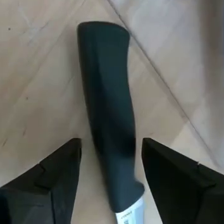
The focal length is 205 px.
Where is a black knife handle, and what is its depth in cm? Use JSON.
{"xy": [104, 110], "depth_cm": 9.8}
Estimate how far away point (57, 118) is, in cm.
9.9
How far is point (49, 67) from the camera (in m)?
0.092
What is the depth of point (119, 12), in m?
0.097
